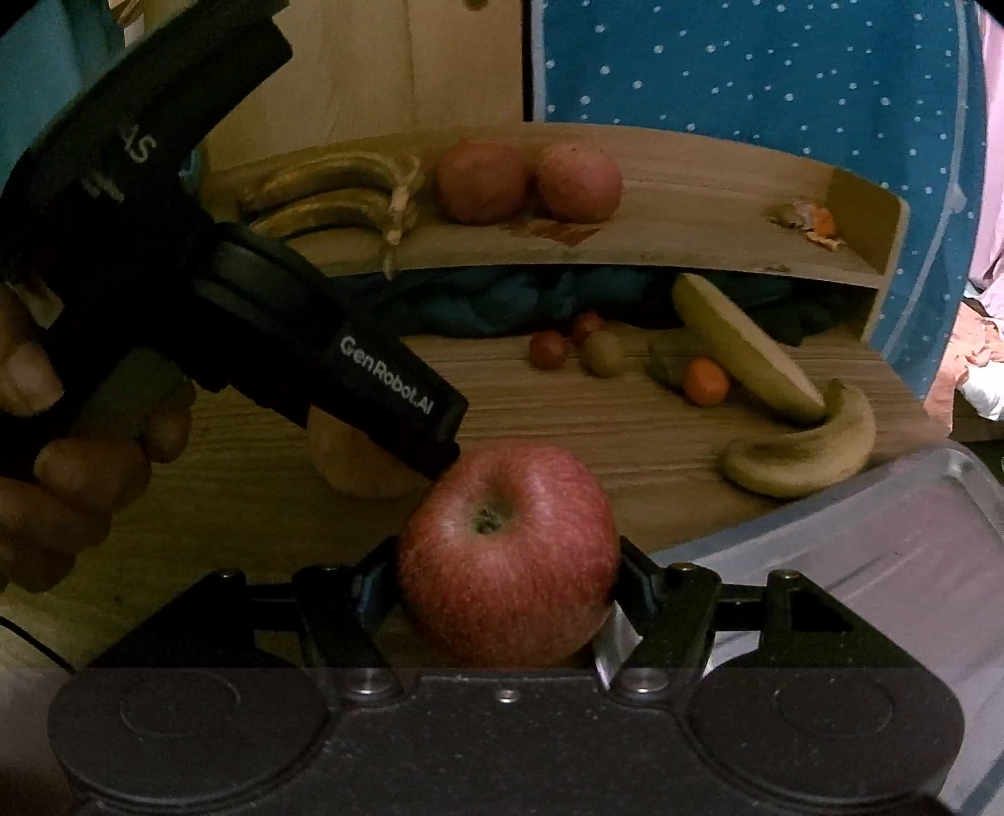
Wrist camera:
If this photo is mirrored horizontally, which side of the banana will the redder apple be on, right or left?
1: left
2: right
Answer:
2: right
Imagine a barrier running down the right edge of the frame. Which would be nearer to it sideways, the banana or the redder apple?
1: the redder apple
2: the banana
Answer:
2: the banana
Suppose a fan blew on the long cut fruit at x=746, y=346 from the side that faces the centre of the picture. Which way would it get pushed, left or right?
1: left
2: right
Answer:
2: right
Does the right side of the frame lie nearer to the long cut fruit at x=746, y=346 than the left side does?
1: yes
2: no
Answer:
1: yes
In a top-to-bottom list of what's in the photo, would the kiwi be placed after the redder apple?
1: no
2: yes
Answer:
1: no
